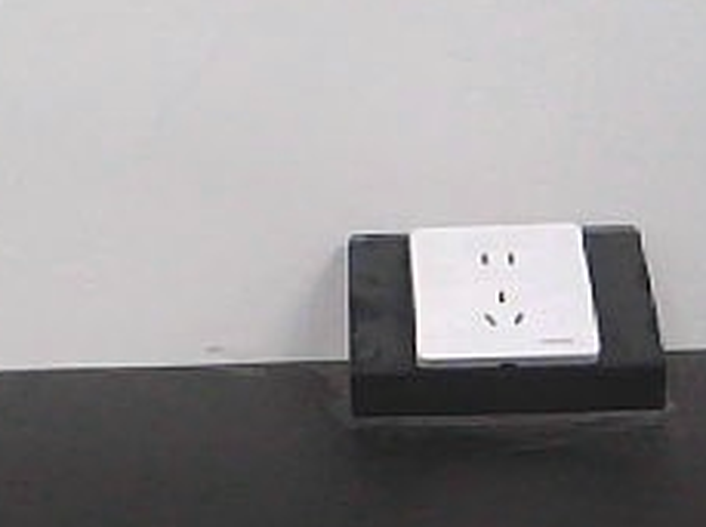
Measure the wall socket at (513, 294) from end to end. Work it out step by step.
Physical span ~ 8.3 cm
Endpoints: (413, 298), (589, 292)
Span in the image = sqrt((589 - 413)**2 + (298 - 292)**2) = 176 px
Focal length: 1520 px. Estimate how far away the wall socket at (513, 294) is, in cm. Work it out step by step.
Distance = focal length * physical span / span in the image = 1520 * 8.3 / 176 = 71.7 cm
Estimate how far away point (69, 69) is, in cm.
76.2
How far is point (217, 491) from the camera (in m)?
0.64
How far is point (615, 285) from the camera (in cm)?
73.0
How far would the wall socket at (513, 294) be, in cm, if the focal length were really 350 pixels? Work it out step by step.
Distance = focal length * physical span / span in the image = 350 * 8.3 / 176 = 16.5 cm
